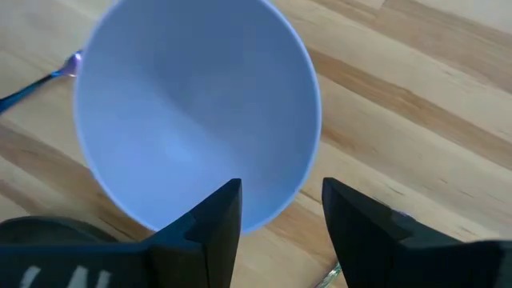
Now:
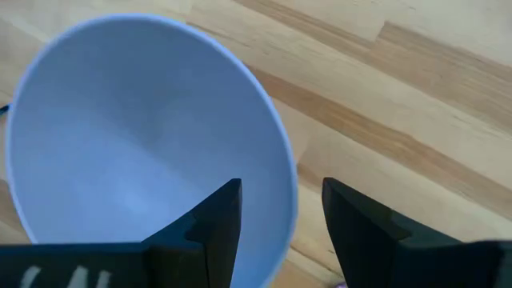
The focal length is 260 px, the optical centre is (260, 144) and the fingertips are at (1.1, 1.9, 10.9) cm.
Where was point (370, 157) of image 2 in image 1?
[375, 111]
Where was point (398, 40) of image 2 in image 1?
[399, 7]
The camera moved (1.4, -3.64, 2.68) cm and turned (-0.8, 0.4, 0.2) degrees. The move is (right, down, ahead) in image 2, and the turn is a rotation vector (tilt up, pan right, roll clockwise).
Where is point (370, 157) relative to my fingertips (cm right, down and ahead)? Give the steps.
Same point in image 1: (375, 111)
Lens distortion: small
Without the rotation = (375, 111) rotated by (0.8, -0.4, -0.2) degrees = (373, 107)
Shift in y = 107 − 157 = -50 px
Pixels from centre = 107 − 144 = -37 px
Depth = (focal length × move down − pixels from centre × move ahead) ÷ shift = (260 × (-3.64) − (-37) × 2.68) ÷ (-50) = (-946.4 − (-99.16)) ÷ (-50) = -847.24 ÷ (-50) = 16.9 cm
Right of the camera = (x − centre x) × depth ÷ focal length = (370 − 260) × 16.9 ÷ 260 = 7.1 cm
Down from the camera = (y − centre y) × depth ÷ focal length = (157 − 144) × 16.9 ÷ 260 = 0.8 cm
Offset = (right, down, depth) − fingertips = (7.1, 0.8, 16.9) − (1.1, 1.9, 10.9) = (6.0, -1.1, 6.0) cm
Would the fingertips close on that exact spot? no
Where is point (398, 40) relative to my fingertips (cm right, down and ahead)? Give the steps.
Same point in image 1: (399, 7)
Lens distortion: small
Without the rotation = (399, 7) rotated by (0.8, -0.4, -0.2) degrees = (397, 2)
Shift in y = 2 − 40 = -38 px
Pixels from centre = 2 − 144 = -142 px
Depth = (focal length × move down − pixels from centre × move ahead) ÷ shift = (260 × (-3.64) − (-142) × 2.68) ÷ (-38) = (-946.4 − (-380.56)) ÷ (-38) = -565.84 ÷ (-38) = 14.9 cm
Right of the camera = (x − centre x) × depth ÷ focal length = (398 − 260) × 14.9 ÷ 260 = 7.9 cm
Down from the camera = (y − centre y) × depth ÷ focal length = (40 − 144) × 14.9 ÷ 260 = -6.0 cm
Offset = (right, down, depth) − fingertips = (7.9, -6.0, 14.9) − (1.1, 1.9, 10.9) = (6.8, -7.9, 4.0) cm
Would the fingertips close on that exact spot? no
